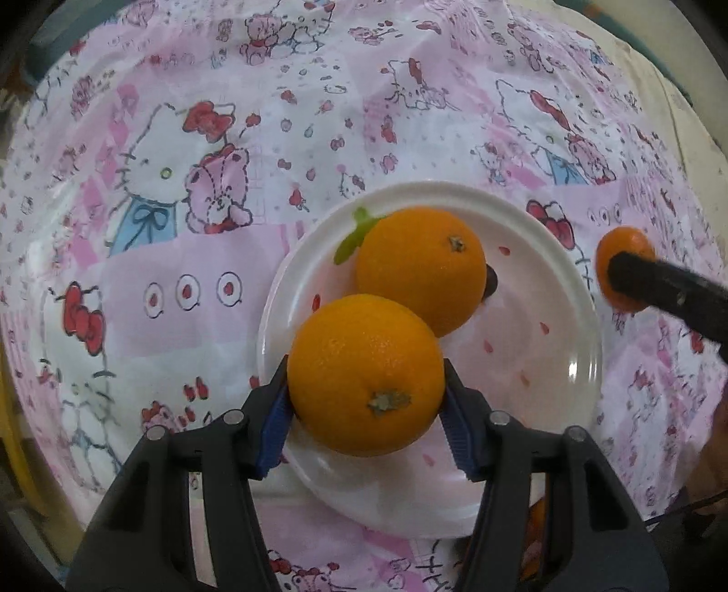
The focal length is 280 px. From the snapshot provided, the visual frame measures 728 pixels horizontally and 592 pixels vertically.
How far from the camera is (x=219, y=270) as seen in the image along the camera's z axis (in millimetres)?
133

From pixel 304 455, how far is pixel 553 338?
0.538 ft

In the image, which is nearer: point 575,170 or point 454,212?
point 454,212

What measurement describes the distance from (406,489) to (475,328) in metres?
0.099

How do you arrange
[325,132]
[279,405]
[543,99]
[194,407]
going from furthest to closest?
[543,99] > [325,132] > [194,407] > [279,405]

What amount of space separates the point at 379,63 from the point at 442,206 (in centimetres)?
14.0

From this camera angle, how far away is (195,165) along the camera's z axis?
0.465ft

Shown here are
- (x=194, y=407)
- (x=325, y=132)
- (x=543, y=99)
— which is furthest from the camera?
(x=543, y=99)

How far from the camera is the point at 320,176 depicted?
0.512ft

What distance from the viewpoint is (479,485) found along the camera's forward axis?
0.119 metres

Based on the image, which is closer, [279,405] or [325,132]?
[279,405]

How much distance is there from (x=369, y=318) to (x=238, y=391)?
8.1 cm

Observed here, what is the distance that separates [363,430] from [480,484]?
9.9 centimetres

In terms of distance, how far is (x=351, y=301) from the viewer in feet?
0.326

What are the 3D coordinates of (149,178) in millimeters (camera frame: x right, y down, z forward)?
(-143, -75, 133)

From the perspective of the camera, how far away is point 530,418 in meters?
0.139

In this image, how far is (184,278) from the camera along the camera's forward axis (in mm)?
126

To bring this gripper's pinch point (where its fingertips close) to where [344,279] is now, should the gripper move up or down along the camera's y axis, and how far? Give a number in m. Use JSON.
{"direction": "up", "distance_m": 0.041}

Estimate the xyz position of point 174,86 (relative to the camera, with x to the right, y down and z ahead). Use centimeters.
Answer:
(-16.4, -17.7, 14.9)

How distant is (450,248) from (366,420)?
0.248ft

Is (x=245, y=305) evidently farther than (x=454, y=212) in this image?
No

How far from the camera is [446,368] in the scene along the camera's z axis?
10.5 cm

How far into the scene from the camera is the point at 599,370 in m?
0.127

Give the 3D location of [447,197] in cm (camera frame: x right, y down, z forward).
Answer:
(4.9, -5.6, 15.7)

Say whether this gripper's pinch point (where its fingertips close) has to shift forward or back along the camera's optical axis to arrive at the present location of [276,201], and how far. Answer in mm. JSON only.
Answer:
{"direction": "forward", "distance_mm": 19}

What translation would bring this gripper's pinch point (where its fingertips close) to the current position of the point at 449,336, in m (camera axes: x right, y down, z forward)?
(0.048, -0.009, 0.023)

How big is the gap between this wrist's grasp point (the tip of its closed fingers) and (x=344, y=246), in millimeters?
61
